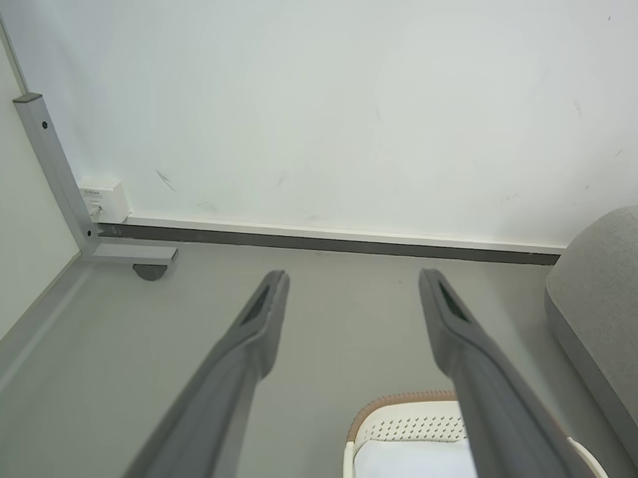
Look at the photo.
Can you tell how far the dark skirting strip at (319, 243) is from the camera?
883 mm

Which one's nearer, the surface at (389, 194) or the basket at (393, 401)?
the basket at (393, 401)

What's the as-the-crow-flies distance from the surface at (612, 99) to the white wall at (385, 99)?
494 mm

What distance separates the white wall at (385, 99) from the camera?
669 mm

The surface at (300, 167) or the surface at (330, 36): which one is nearer the camera?
the surface at (330, 36)

What depth does the camera see the surface at (528, 206) at?
800 mm

I'm trying to tell which is farther from the camera, the surface at (612, 99) or the surface at (519, 217).
the surface at (519, 217)

Find the distance between the surface at (377, 241) and the camera.
865 mm

